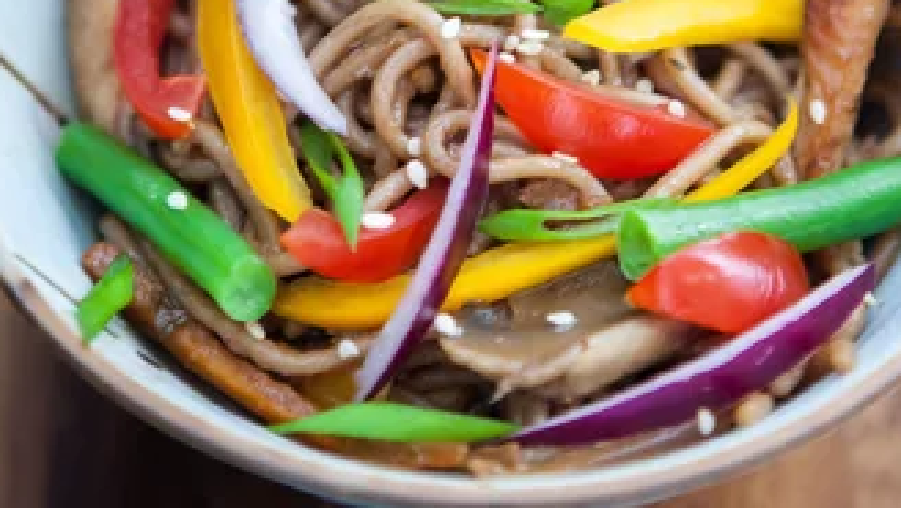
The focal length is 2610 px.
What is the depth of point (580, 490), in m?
0.330
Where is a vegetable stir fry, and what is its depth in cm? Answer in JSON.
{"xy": [493, 133], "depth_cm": 37.1}
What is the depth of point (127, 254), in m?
0.377
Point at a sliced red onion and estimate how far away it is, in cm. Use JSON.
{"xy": [712, 372], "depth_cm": 35.1}
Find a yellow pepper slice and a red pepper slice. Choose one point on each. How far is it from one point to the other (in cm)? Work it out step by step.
Yellow pepper slice: at (498, 259), depth ~ 36.4 cm
Red pepper slice: at (594, 124), depth ~ 37.1 cm
Offset across the image ~ 2.3 cm
Depth offset = 37.1 - 36.4 = 0.7 cm
Straight-line distance = sqrt(offset across the image**2 + depth offset**2) = sqrt(2.3**2 + 0.7**2) = 2.4 cm
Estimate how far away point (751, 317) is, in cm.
35.7
